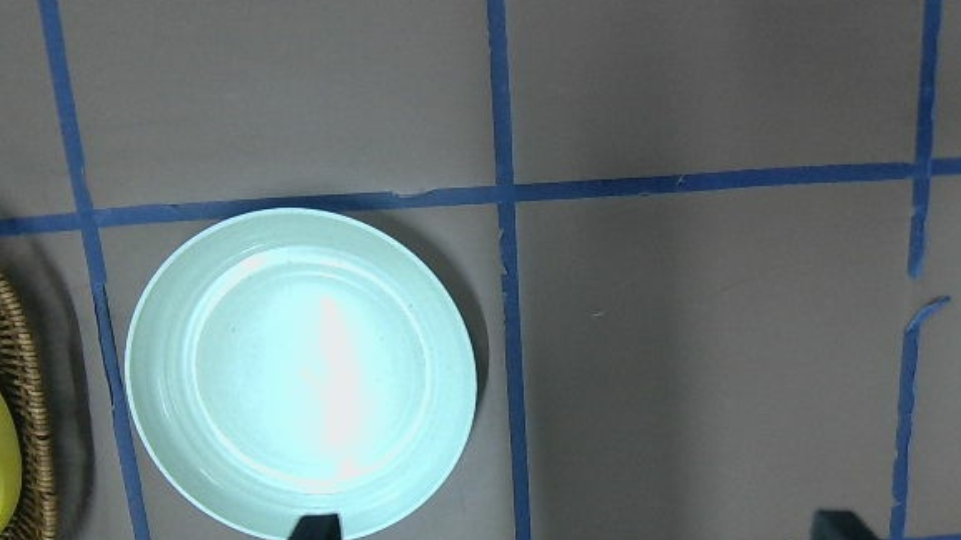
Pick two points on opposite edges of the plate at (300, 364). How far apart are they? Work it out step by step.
Real size ≈ 19.9 cm
Edge pixels: (125, 374), (474, 374)
Apparent size = 474 − 125 = 349 px
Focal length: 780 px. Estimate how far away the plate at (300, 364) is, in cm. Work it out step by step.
Distance from the camera = focal length × real size / apparent size = 780 × 19.9 / 349 = 44.5 cm
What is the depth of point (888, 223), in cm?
45.2
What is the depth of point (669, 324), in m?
0.462
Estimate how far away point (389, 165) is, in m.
0.437
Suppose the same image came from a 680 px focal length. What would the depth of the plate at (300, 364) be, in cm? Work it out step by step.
Distance from the camera = focal length × real size / apparent size = 680 × 19.9 / 349 = 38.8 cm
